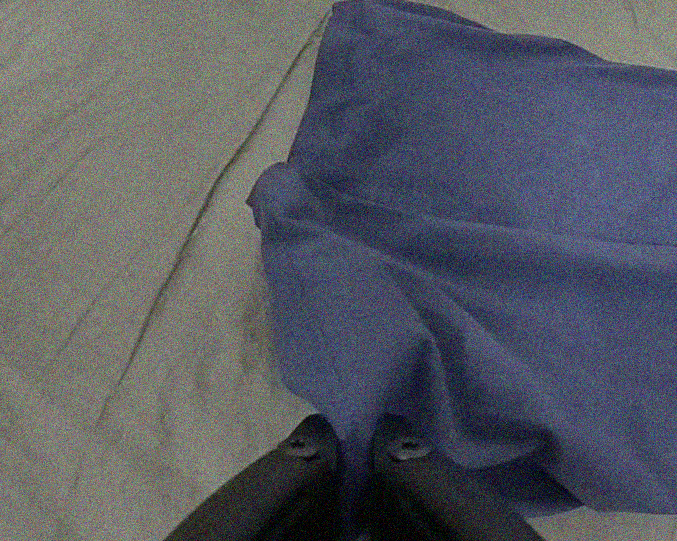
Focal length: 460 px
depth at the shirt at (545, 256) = 0.191 m
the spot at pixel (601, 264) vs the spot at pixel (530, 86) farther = the spot at pixel (530, 86)
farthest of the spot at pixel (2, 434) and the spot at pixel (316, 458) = the spot at pixel (2, 434)
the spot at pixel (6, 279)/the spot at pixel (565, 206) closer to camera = the spot at pixel (6, 279)
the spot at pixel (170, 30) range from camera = 0.283 m
